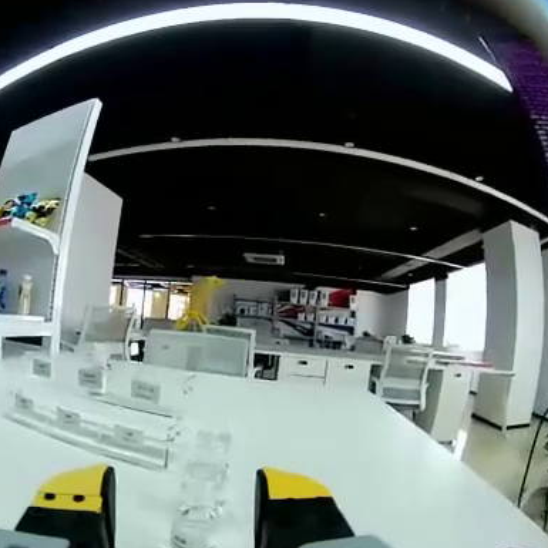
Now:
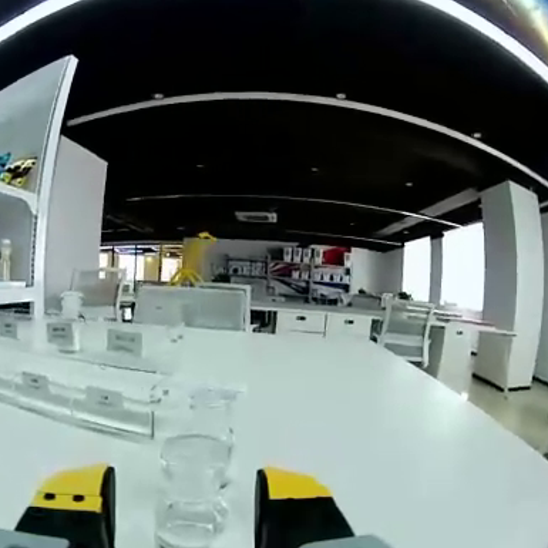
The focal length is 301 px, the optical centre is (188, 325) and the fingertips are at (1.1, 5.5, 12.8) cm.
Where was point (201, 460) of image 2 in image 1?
[205, 479]
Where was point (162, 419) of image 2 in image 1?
[175, 453]
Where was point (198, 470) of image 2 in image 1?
[202, 485]
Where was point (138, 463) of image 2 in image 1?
[153, 485]
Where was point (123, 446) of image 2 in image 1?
[140, 472]
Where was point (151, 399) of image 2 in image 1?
[167, 438]
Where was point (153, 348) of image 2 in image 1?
[169, 398]
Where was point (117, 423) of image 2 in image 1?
[137, 455]
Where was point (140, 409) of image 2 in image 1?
[157, 445]
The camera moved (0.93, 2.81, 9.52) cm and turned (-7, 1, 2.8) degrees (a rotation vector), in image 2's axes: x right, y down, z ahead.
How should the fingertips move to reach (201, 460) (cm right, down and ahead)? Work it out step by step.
In image 1: (205, 479)
Lens distortion: too large to triangulate
Depth ≈ 14.4 cm
Right of the camera ≈ 0.7 cm
Down from the camera ≈ 6.9 cm
Offset = (right, down, depth) - fingertips = (0.7, 6.9, 14.4) - (1.1, 5.5, 12.8) = (-0.4, 1.4, 1.6) cm
Between the fingers? no
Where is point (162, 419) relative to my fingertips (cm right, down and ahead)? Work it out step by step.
In image 1: (175, 453)
Lens distortion: too large to triangulate
Depth ≈ 34.8 cm
Right of the camera ≈ -3.1 cm
Down from the camera ≈ 11.2 cm
Offset = (right, down, depth) - fingertips = (-3.1, 11.2, 34.8) - (1.1, 5.5, 12.8) = (-4.2, 5.7, 22.0) cm
Between the fingers? no
